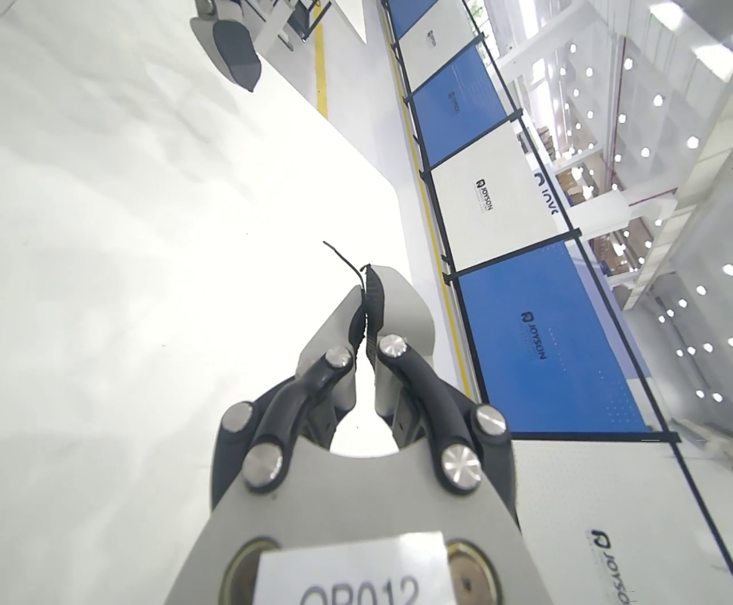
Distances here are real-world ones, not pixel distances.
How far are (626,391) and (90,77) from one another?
2.500 m

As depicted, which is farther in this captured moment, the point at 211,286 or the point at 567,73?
the point at 567,73

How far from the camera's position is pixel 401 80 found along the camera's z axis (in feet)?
11.336

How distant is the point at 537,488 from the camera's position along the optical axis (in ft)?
5.374

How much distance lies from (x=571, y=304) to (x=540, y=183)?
42.19 inches

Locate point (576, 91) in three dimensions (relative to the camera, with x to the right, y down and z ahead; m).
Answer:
(3.616, -3.496, 4.530)

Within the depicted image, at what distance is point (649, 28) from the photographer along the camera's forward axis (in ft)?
9.940

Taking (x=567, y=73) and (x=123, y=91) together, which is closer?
(x=123, y=91)

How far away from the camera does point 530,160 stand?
231.1cm

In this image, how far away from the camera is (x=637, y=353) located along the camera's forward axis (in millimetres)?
1718

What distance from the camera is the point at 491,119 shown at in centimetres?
259.7

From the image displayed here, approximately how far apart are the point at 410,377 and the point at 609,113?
6.319 metres

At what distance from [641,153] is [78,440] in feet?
20.797

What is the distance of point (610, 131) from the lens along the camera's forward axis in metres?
4.305

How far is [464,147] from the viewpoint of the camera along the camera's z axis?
2.727 m

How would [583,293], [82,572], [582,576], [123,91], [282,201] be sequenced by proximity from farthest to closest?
[583,293]
[582,576]
[282,201]
[123,91]
[82,572]

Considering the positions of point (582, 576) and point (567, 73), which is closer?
point (582, 576)

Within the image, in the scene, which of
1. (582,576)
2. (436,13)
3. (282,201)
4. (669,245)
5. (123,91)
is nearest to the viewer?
(123,91)

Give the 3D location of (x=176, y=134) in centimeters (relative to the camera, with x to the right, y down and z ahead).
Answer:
(-20.2, -16.2, 26.4)

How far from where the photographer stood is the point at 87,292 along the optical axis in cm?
17.7

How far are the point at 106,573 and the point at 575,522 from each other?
2221 millimetres

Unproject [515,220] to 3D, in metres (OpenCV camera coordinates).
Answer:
(1.287, -0.616, 2.290)

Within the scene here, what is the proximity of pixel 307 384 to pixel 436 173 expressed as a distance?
3199 mm
